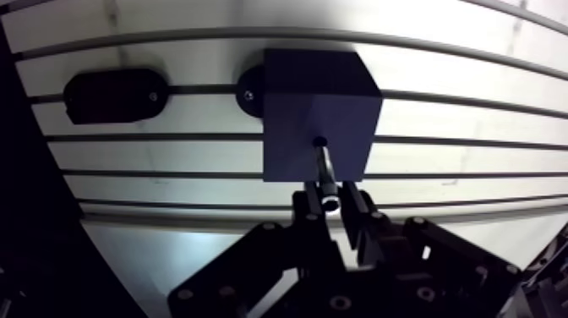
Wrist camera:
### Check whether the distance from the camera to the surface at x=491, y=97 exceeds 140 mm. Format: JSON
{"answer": true}

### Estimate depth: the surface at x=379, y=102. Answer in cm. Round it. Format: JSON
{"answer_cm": 19}

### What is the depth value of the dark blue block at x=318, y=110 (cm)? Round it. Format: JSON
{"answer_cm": 20}

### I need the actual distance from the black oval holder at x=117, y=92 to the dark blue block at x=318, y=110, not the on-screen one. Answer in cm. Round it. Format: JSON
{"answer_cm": 17}

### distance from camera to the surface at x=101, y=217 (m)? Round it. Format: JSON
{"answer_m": 0.38}

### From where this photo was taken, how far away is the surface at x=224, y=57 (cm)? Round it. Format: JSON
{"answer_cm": 25}

